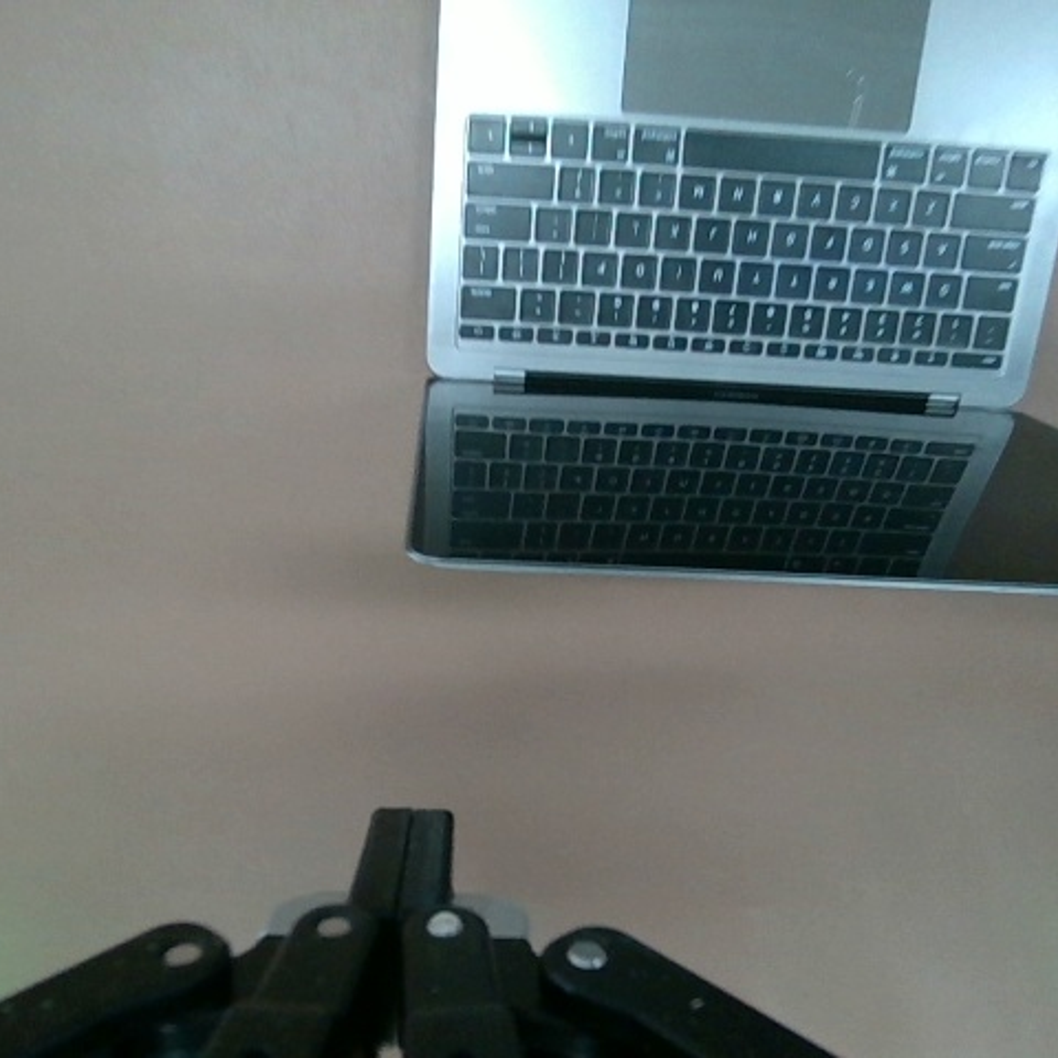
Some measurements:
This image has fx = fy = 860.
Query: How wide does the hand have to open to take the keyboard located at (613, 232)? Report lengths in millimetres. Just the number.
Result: 99
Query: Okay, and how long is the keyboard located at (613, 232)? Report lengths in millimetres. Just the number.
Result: 269
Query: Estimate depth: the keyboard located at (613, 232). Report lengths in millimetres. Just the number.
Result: 399
